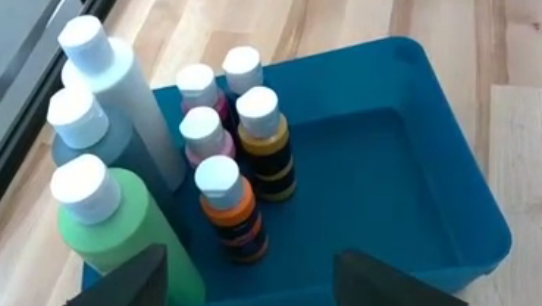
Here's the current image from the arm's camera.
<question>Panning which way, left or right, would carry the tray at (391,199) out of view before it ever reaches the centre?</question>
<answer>left</answer>
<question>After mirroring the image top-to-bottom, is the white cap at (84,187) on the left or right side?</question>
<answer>left</answer>
